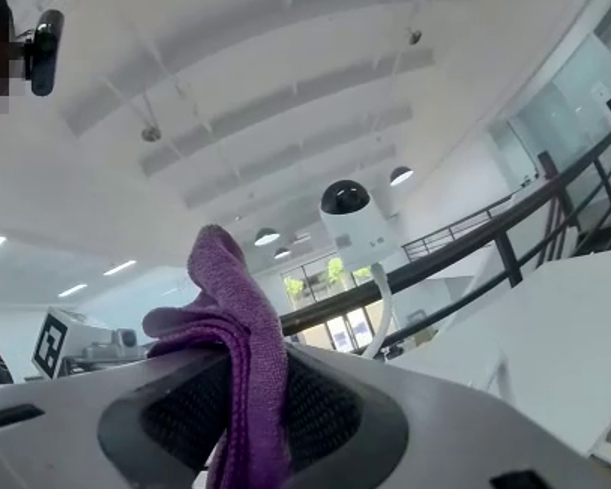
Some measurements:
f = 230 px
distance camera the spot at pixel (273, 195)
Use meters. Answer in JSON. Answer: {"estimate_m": 5.713}
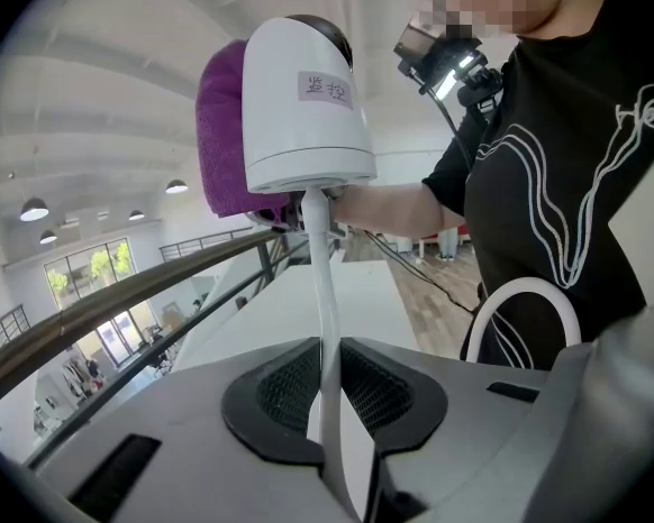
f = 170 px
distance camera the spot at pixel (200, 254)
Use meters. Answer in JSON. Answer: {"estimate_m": 0.635}
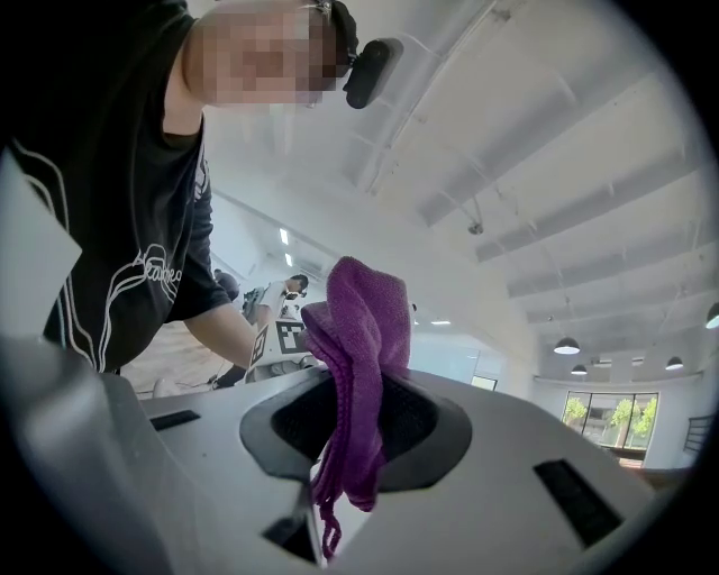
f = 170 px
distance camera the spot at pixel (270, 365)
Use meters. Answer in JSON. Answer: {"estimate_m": 0.211}
